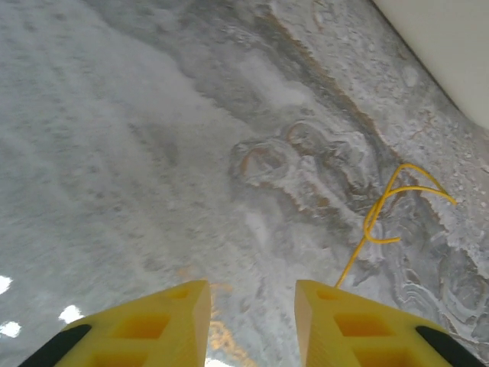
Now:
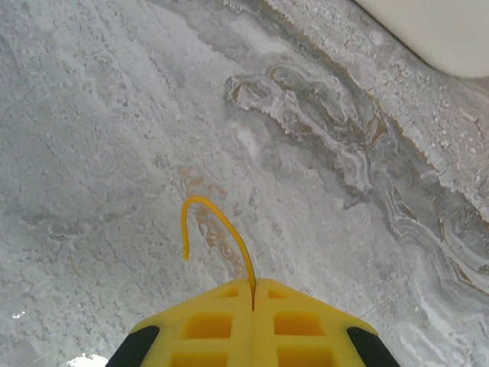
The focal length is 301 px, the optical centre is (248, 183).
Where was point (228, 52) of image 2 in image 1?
[235, 108]
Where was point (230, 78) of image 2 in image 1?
[237, 145]
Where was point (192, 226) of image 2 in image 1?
hidden
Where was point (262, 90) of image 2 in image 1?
[275, 158]
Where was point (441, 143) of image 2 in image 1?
[456, 200]
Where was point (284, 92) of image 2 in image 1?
[301, 158]
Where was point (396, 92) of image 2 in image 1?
[422, 146]
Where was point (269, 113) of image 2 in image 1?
[282, 188]
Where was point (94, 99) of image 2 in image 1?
[55, 193]
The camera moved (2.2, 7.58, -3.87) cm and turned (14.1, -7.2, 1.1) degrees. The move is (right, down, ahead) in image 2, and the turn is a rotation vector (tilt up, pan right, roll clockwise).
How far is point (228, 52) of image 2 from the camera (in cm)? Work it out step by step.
Match in image 1: (235, 108)
Lens distortion: small
Without the rotation = (235, 108) rotated by (-14.1, 7.2, -1.1) degrees = (272, 183)
Disparity in y = 183 − 52 = 131 px
Pixels from centre = 183 − 183 = 0 px
Depth = (focal length × move down − pixels from centre × move ahead) / disparity = (301 × 7.58 − 0 × (-3.87)) / 131 = (2281.58 − 0) / 131 = 2281.58 / 131 = 17.4 cm
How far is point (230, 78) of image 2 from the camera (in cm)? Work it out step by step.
Match in image 1: (237, 145)
Lens distortion: small
Without the rotation = (237, 145) rotated by (-14.1, 7.2, -1.1) degrees = (275, 219)
Disparity in y = 219 − 78 = 141 px
Pixels from centre = 219 − 183 = 36 px
Depth = (focal length × move down − pixels from centre × move ahead) / disparity = (301 × 7.58 − 36 × (-3.87)) / 141 = (2281.58 − (-139.32)) / 141 = 2420.9 / 141 = 17.2 cm
